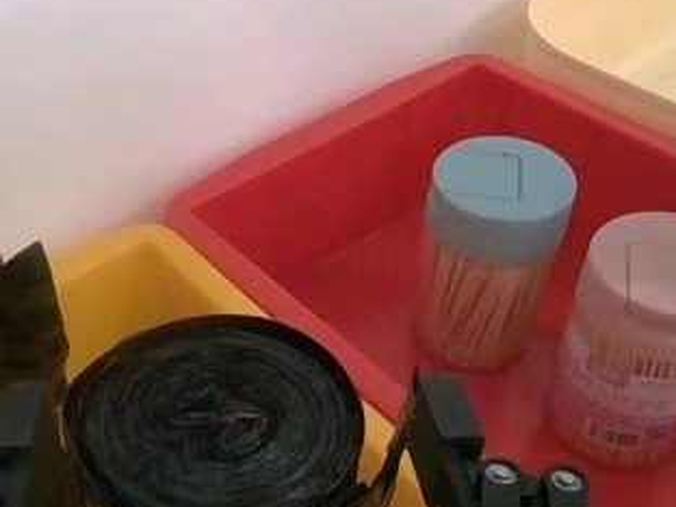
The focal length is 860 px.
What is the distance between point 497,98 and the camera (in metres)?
0.412

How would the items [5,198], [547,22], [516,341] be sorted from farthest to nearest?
[547,22], [516,341], [5,198]

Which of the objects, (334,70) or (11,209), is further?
(334,70)

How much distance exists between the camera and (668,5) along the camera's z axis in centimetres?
53.6

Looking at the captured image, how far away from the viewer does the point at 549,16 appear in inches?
17.65

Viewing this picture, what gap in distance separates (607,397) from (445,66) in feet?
0.585

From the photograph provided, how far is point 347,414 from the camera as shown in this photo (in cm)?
13.4

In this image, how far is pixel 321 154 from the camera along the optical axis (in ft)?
1.199

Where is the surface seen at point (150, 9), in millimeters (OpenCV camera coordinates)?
(-64, -83, 291)

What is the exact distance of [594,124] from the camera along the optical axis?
38.1cm

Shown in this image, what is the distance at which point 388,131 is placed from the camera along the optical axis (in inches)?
15.29

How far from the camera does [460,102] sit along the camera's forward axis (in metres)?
0.416

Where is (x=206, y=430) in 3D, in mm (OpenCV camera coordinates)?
(-20, 28, 131)

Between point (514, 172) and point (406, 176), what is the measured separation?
9.6 centimetres

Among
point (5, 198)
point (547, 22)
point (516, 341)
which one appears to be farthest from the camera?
point (547, 22)

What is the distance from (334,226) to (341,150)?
39 millimetres

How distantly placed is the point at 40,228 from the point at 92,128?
0.131 ft

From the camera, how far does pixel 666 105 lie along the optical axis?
14.79 inches

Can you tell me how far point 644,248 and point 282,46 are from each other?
15.4 centimetres

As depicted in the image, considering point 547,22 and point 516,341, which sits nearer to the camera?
point 516,341

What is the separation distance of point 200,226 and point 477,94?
16.5 cm

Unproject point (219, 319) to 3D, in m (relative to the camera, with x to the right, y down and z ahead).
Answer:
(-0.021, 0.012, 0.147)

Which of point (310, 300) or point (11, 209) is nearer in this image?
point (11, 209)
